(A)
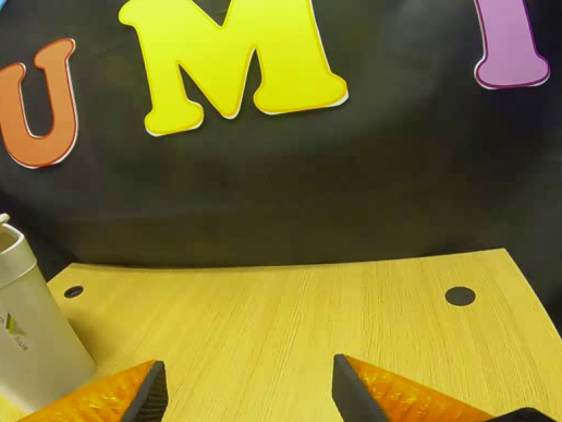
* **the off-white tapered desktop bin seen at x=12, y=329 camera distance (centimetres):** 32
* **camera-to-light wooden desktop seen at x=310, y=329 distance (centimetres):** 52
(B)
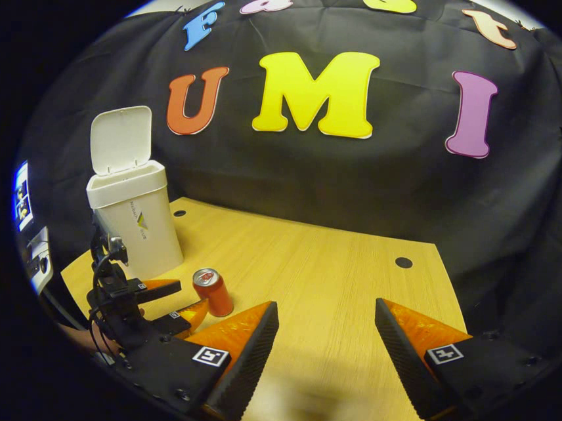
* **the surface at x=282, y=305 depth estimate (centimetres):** 40
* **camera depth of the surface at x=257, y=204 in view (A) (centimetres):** 61
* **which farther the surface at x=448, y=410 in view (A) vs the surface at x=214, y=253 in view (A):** surface at x=214, y=253 in view (A)
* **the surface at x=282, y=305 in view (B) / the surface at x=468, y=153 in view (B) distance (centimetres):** 65
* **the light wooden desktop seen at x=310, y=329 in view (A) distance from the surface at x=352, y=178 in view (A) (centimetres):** 28
